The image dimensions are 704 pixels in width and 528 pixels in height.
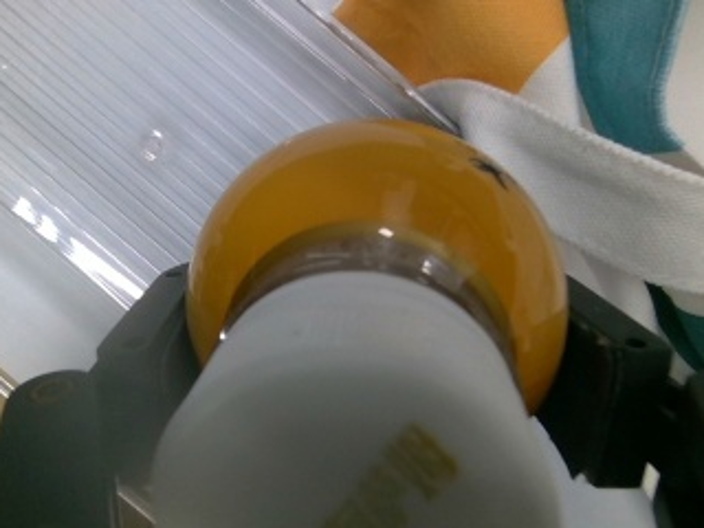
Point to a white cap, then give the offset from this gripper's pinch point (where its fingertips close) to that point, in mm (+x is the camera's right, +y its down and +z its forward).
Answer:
(346, 419), offset (-1, 11, -59)

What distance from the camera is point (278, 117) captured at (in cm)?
19.9

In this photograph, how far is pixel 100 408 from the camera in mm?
63

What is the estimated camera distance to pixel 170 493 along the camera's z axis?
0.056m

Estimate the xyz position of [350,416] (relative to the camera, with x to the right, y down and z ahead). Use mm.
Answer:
(0, 17, 53)

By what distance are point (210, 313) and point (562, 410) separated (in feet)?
0.210

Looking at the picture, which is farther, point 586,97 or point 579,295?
point 586,97

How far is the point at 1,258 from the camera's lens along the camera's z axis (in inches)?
9.04

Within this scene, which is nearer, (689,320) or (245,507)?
(245,507)

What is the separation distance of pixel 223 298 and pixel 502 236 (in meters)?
0.045

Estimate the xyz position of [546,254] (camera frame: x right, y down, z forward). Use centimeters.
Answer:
(3.2, -0.2, 8.1)

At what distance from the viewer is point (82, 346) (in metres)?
0.235

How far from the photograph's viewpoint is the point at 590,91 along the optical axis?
0.399 feet

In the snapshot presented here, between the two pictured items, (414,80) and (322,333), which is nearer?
(322,333)

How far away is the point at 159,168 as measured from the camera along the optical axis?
21.0 cm

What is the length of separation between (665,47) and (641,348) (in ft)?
0.217

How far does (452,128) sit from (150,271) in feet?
0.531

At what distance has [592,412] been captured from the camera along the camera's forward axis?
0.079 meters
